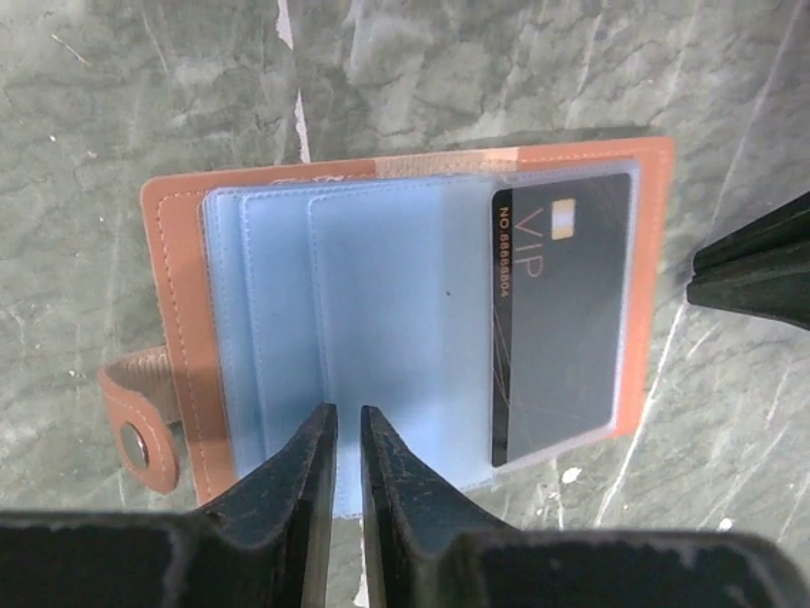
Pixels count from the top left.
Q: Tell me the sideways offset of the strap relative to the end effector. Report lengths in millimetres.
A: I'd say 56 mm left.
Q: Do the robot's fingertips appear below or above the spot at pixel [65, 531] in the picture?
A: In the picture, the robot's fingertips are above the spot at pixel [65, 531].
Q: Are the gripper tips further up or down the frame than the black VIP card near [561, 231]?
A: In the frame, the gripper tips appear further down.
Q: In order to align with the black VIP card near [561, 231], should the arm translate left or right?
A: That's right.
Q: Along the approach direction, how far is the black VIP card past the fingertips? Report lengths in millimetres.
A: 50 mm or so.
